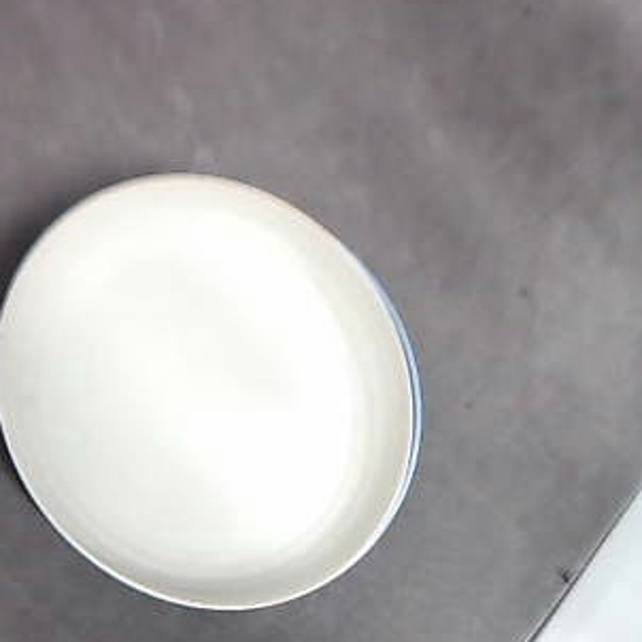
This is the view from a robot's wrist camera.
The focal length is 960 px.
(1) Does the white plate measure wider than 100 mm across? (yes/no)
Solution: yes
